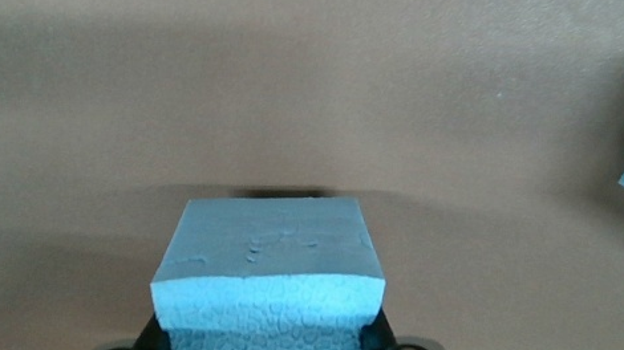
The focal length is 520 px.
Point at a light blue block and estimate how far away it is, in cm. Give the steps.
Position in the image: (268, 287)
Edge pixels: (157, 318), (373, 318)
Apparent size = 373 - 157 = 216 px
Actual size ~ 5.5 cm
Depth = focal length * actual size / apparent size = 520 * 5.5 / 216 = 13.2 cm
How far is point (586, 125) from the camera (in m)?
0.197
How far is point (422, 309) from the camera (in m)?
0.213
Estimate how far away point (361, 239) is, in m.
0.153
